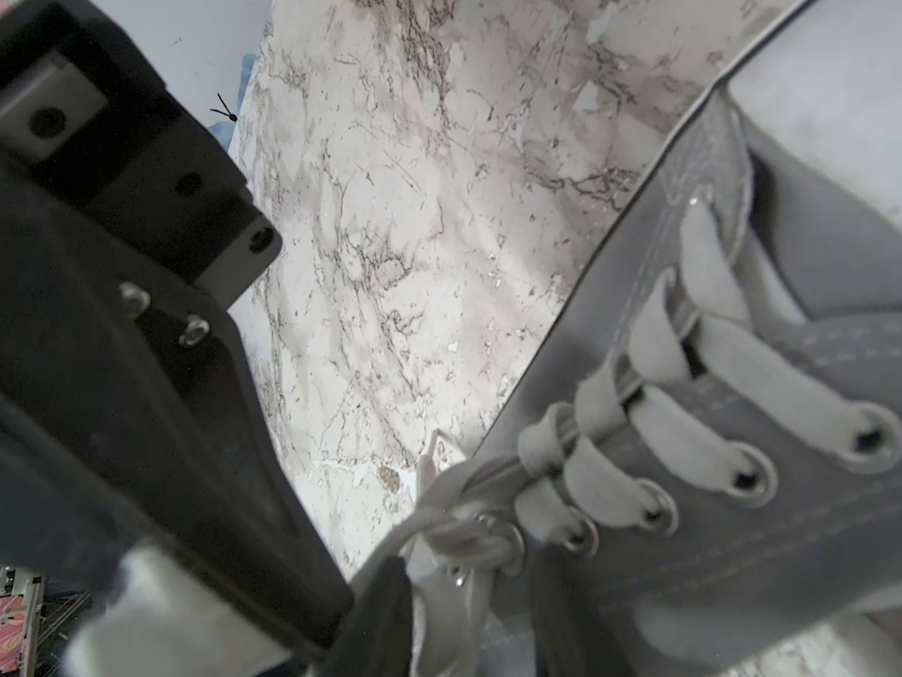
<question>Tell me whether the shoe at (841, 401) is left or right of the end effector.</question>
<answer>right</answer>
